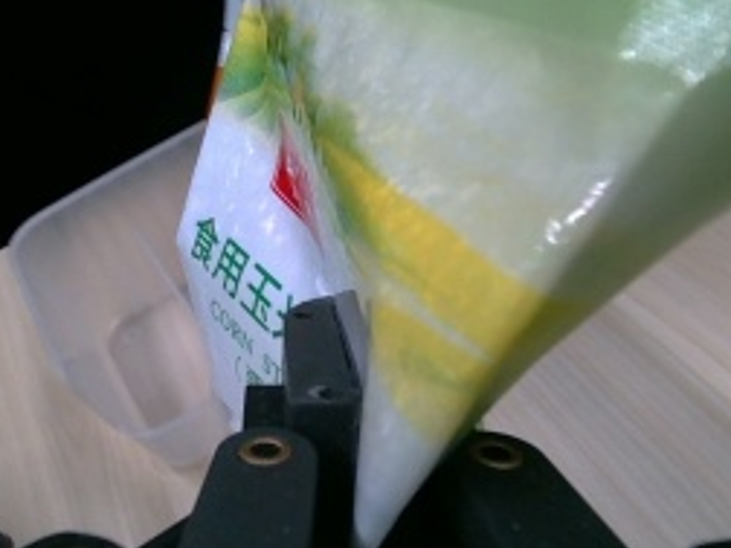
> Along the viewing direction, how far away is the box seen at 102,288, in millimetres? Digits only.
368
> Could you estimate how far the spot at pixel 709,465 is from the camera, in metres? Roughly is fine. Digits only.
0.29
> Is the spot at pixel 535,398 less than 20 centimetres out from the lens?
No.
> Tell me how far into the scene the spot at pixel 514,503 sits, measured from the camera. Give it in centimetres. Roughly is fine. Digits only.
7
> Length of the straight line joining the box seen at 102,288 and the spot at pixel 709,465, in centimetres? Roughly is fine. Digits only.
33
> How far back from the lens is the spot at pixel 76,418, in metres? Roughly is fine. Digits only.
0.35
